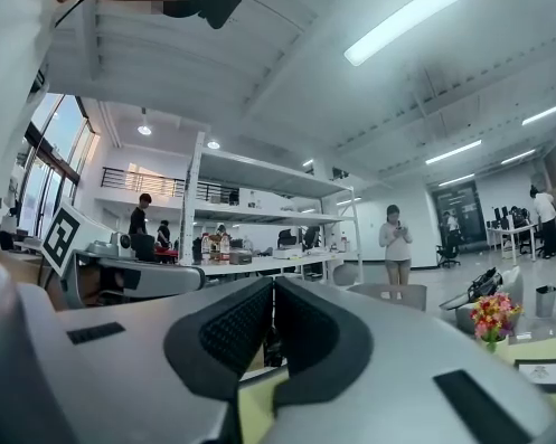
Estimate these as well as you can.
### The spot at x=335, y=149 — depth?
Roughly 309cm

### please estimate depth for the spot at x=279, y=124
Roughly 237cm

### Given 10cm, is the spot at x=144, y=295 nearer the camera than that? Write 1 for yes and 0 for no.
0

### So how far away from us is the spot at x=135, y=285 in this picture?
Roughly 14cm

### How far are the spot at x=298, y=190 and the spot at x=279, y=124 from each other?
Roughly 114cm

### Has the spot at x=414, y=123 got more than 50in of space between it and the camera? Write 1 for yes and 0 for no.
1

